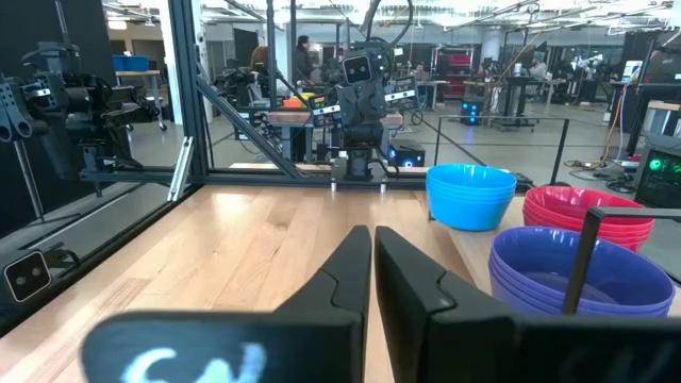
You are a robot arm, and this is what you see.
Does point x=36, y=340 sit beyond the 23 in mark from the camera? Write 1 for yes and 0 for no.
0
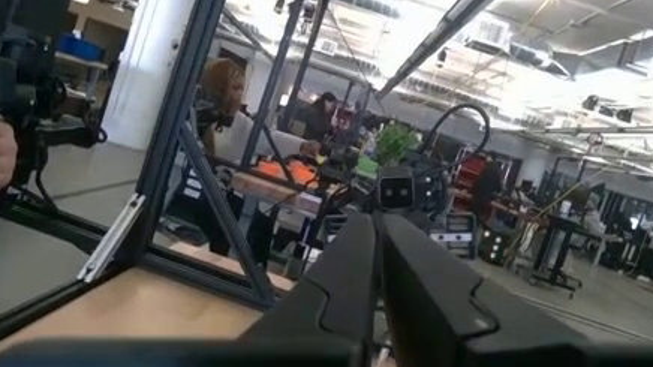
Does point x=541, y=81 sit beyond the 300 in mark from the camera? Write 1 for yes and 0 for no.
0
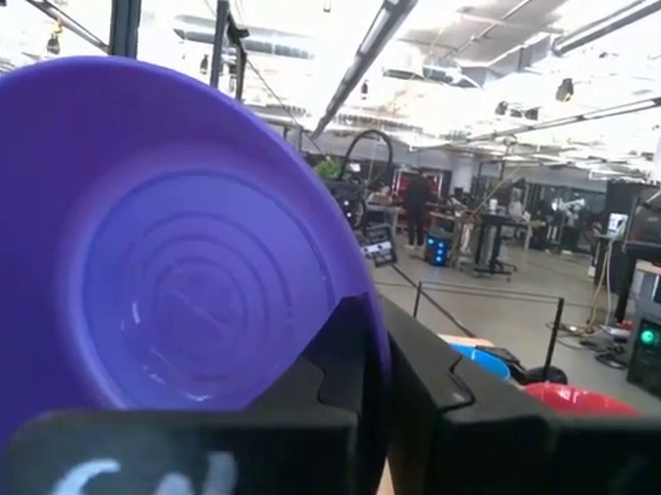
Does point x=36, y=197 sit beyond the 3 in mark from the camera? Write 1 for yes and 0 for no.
1
